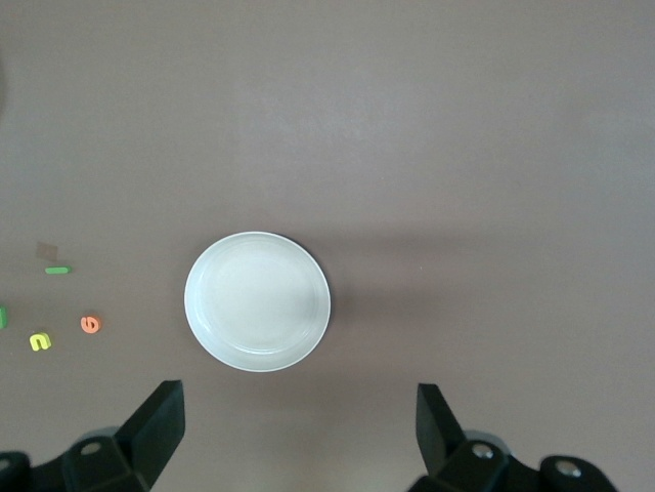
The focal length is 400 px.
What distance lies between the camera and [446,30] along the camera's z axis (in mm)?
489

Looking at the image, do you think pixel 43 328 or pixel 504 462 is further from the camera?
pixel 43 328

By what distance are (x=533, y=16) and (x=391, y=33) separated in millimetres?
175

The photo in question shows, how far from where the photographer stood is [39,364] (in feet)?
1.940

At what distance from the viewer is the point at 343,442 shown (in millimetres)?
597

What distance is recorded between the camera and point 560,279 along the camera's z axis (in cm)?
54.2

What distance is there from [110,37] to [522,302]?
65.2 centimetres

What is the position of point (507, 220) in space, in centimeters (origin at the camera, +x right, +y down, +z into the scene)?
(23.8, -3.6, 53.0)

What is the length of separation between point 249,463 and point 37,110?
0.588 metres

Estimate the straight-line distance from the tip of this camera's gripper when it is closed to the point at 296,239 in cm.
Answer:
38.8

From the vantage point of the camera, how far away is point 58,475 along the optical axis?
0.100m

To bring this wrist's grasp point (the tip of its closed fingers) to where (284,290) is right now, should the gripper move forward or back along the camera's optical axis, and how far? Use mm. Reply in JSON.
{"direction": "forward", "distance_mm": 390}

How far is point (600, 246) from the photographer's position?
53.2cm

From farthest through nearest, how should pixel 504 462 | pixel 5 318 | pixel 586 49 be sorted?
1. pixel 5 318
2. pixel 586 49
3. pixel 504 462

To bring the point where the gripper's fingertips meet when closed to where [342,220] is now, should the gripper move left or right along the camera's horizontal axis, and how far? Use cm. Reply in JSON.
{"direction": "right", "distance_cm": 2.7}

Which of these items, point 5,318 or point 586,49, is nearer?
point 586,49

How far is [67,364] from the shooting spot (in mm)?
590

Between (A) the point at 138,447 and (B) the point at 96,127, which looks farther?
(B) the point at 96,127

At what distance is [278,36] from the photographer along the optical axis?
1.628 feet

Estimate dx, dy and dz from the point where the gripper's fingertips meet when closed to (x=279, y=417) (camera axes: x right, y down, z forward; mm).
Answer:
(-65, 196, 430)

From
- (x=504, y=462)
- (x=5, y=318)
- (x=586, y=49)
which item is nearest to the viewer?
(x=504, y=462)

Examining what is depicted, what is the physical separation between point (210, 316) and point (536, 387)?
0.482 m

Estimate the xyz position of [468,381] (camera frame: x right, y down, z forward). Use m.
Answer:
(0.201, 0.195, 0.572)

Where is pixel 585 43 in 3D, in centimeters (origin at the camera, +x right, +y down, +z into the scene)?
(31.7, -25.3, 48.7)

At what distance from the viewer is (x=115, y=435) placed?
11.3cm

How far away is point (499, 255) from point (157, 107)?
49.9 centimetres

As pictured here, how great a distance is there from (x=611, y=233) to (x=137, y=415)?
0.602 m
